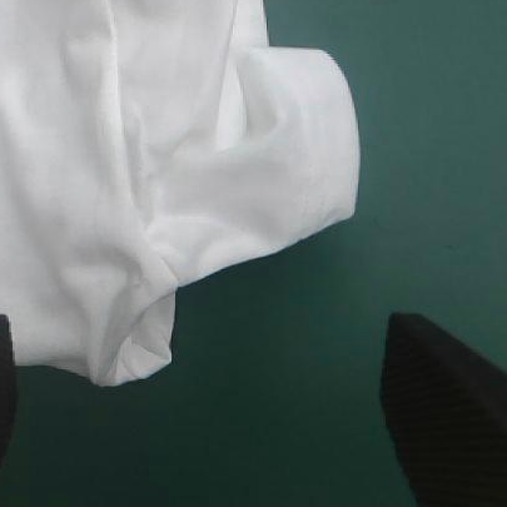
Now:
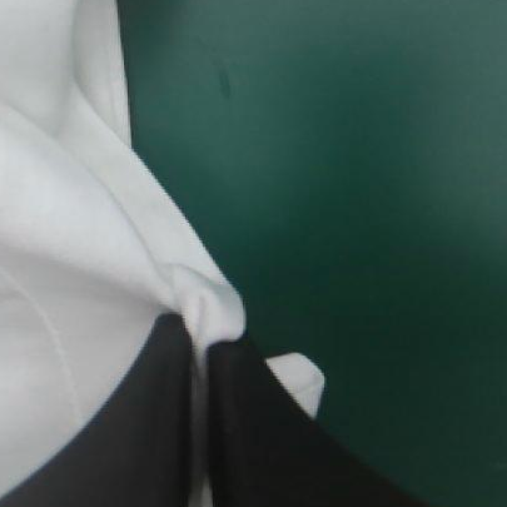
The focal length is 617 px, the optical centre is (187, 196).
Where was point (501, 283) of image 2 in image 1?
[489, 124]
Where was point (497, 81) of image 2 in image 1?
out of view
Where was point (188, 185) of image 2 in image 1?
[301, 10]
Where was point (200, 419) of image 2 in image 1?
on the gripper
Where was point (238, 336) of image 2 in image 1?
on the gripper
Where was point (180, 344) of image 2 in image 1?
on the gripper
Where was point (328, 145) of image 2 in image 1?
[407, 5]
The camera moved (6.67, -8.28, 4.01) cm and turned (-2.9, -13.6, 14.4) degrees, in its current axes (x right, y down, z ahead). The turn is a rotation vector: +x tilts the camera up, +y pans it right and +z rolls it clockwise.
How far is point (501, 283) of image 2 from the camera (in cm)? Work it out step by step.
Same point in image 1: (489, 124)
Lens distortion: small
With the camera's turn undone = (489, 124) rotated by (2.9, 13.6, -14.4) degrees = (663, -28)
Shift in y = -28 - 283 = -311 px
Pixels from centre = -28 - 196 = -224 px
Depth = (focal length × move down - pixels from centre × move ahead) / shift = (617 × (-8.28) - (-224) × 4.01) / (-311) = (-5108.76 - (-898.24)) / (-311) = -4210.52 / (-311) = 13.5 cm
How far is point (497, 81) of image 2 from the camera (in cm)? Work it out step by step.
Same point in image 1: out of view, so can't triangulate
Estimated depth ≈ 13.0 cm
